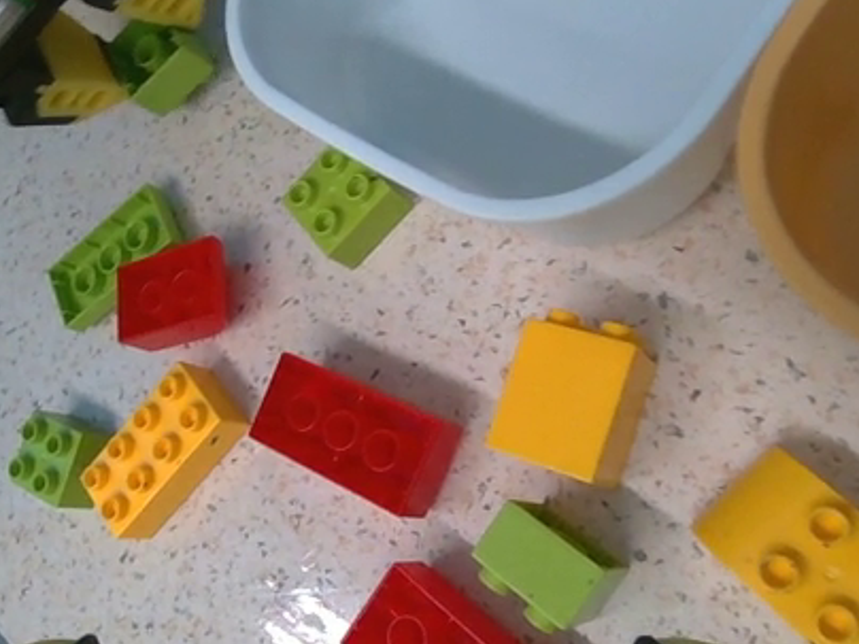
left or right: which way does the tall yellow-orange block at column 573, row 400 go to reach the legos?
Left.
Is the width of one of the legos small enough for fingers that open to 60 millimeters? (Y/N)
Y.
